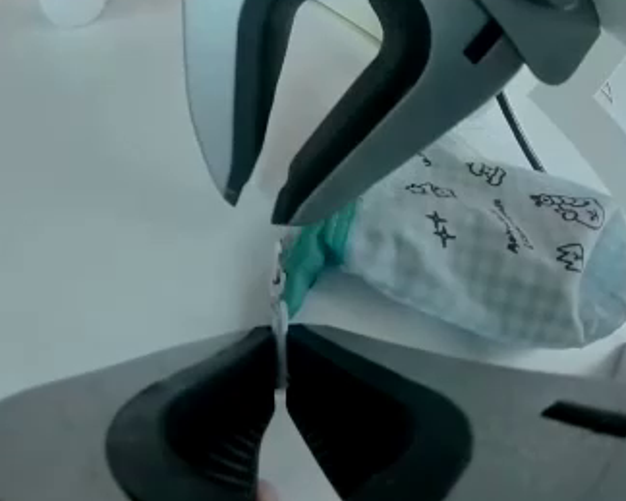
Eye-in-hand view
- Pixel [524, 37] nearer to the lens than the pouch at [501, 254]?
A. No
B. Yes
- B
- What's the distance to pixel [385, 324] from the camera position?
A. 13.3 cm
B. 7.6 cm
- A
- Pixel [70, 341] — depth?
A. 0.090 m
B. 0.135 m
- A
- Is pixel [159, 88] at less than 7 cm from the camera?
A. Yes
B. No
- B
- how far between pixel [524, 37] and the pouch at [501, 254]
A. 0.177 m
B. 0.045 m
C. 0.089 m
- C
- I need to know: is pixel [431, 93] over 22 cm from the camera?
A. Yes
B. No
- B
